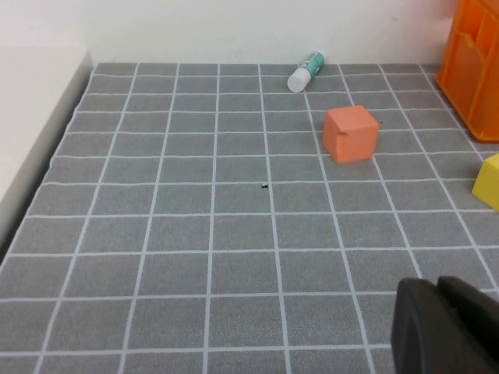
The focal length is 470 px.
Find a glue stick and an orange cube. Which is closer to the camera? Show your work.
Glue stick: at (306, 72), depth ≈ 52.9 cm
Orange cube: at (351, 132), depth ≈ 41.0 cm
Compare the depths: 41.0 < 52.9
Closer to the camera: orange cube
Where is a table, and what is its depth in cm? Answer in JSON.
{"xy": [196, 234], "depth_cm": 36.1}
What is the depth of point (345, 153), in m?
0.425
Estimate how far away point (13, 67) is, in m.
0.541
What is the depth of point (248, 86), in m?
0.542
